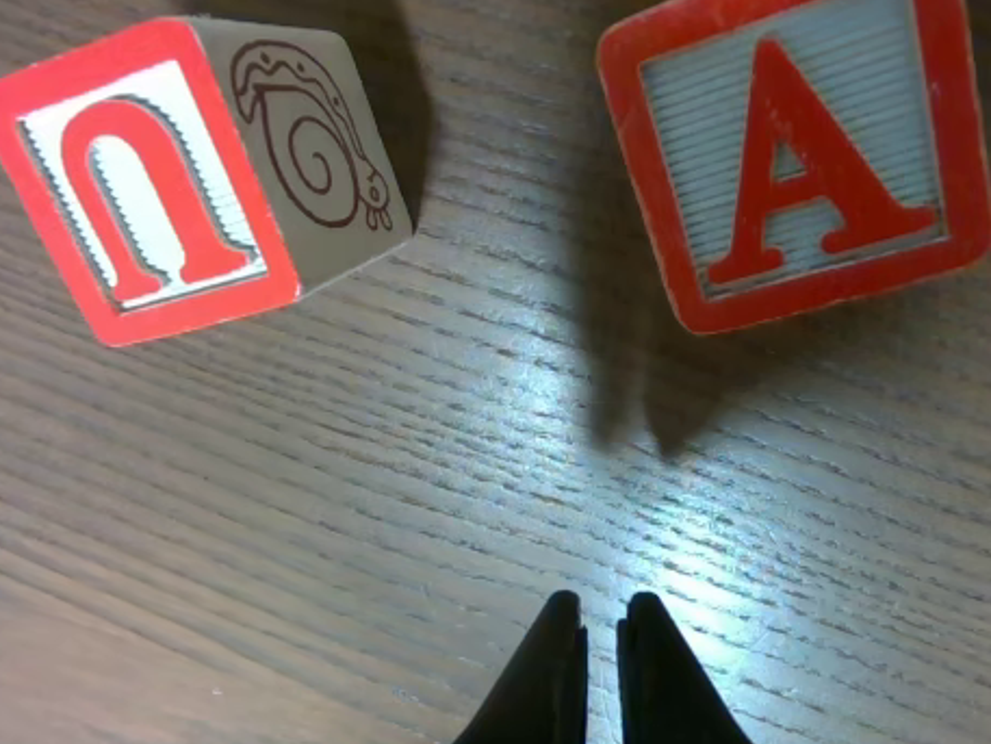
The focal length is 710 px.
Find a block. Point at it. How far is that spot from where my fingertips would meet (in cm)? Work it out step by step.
Where the fingertips would meet: at (591, 632), depth ≈ 9.5 cm
Block: at (189, 146), depth ≈ 7.4 cm
Ahead = object depth − fingertip depth = 7.4 − 9.5 = -2.1 cm
Right of the fingertips ≈ -4.2 cm
Down from the fingertips ≈ -5.9 cm
Total distance = √(ahead² + right² + down²) = √((-2.1)² + (-4.2)² + (-5.9)²) = 7.5 cm
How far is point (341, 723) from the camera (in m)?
0.152
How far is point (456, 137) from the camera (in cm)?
9.8
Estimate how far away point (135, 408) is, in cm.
12.8
